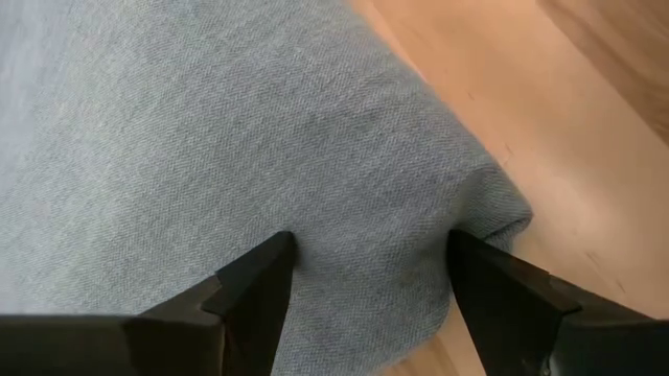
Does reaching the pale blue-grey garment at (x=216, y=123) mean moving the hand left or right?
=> left
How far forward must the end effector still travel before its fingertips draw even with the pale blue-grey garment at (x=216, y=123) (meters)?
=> 0.030
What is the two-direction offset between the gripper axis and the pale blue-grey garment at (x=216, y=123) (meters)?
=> left by 0.056 / up by 0.034
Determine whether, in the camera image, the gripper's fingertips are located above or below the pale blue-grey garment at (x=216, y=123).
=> below
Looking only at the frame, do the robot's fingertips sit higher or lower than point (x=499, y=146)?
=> lower
